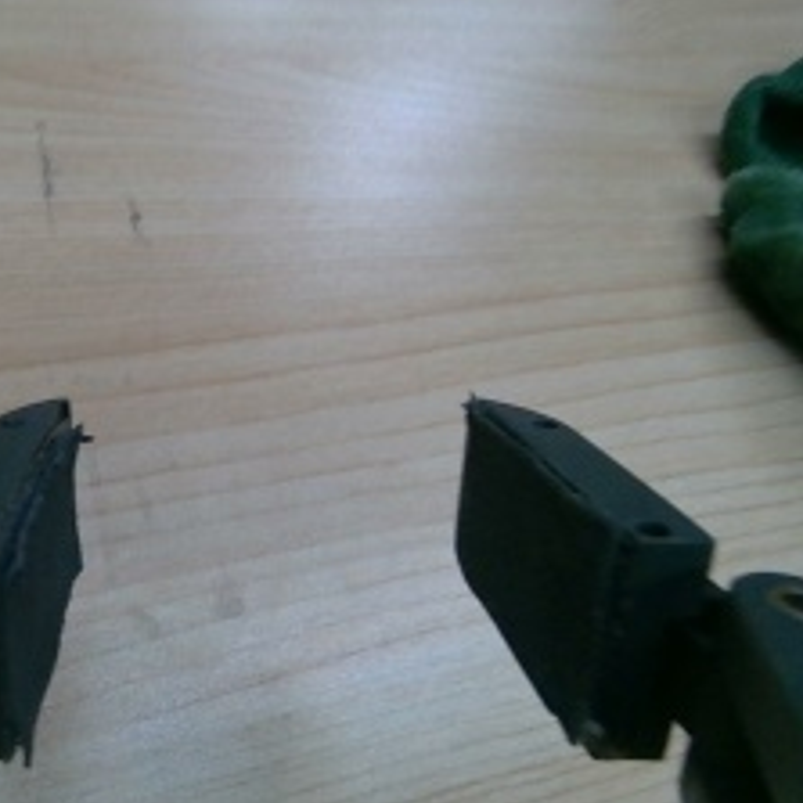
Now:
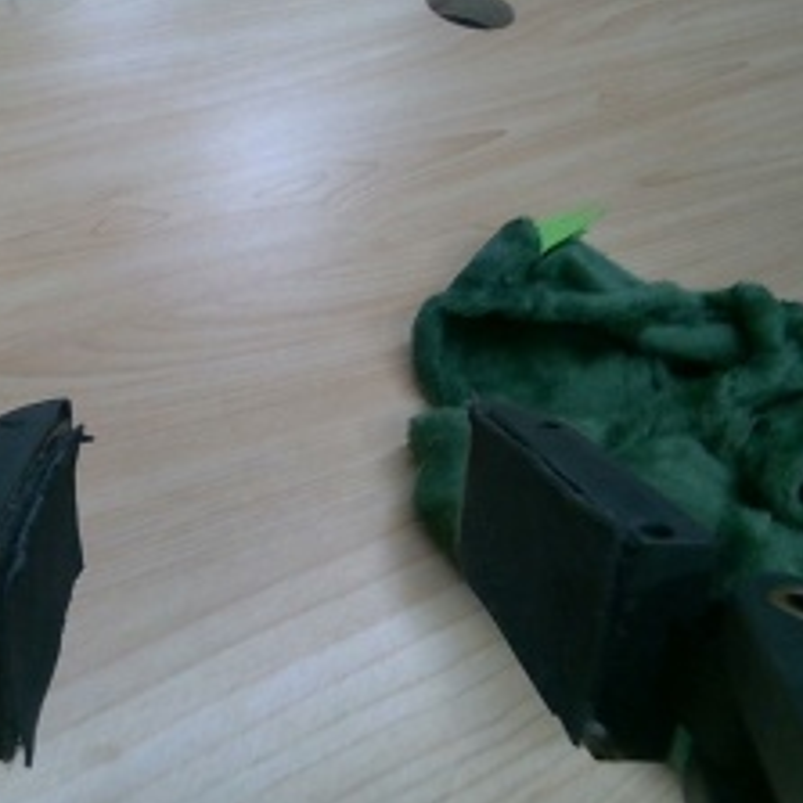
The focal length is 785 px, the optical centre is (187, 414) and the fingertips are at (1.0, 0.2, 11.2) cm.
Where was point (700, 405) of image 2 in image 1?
out of view
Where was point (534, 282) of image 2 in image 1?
out of view
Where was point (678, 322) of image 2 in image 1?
out of view
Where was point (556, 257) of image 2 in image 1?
out of view
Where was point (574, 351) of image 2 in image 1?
out of view
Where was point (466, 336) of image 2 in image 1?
[777, 134]
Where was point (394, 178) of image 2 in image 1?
out of view
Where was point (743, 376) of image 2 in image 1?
out of view
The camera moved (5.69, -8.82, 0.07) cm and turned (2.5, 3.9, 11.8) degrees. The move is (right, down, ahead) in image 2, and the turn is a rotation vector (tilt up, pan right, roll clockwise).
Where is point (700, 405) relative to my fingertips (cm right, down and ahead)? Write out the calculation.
Same point in image 1: out of view, so can't triangulate
Depth by eye ≈ 23.4 cm
Right of the camera = (x - centre x) * depth / focal length = (700 - 187) * 23.4 / 785 = 15.3 cm
Down from the camera = (y - centre y) * depth / focal length = (405 - 414) * 23.4 / 785 = -0.3 cm
Offset = (right, down, depth) - fingertips = (15.3, -0.3, 23.4) - (1.0, 0.2, 11.2) = (14.3, -0.5, 12.2) cm
Would the fingertips close on that exact spot? no
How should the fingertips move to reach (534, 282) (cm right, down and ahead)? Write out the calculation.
Same point in image 1: out of view, so can't triangulate
Depth by eye ≈ 25.3 cm
Right of the camera = (x - centre x) * depth / focal length = (534 - 187) * 25.3 / 785 = 11.2 cm
Down from the camera = (y - centre y) * depth / focal length = (282 - 414) * 25.3 / 785 = -4.3 cm
Offset = (right, down, depth) - fingertips = (11.2, -4.3, 25.3) - (1.0, 0.2, 11.2) = (10.2, -4.5, 14.1) cm
Would the fingertips close on that exact spot? no
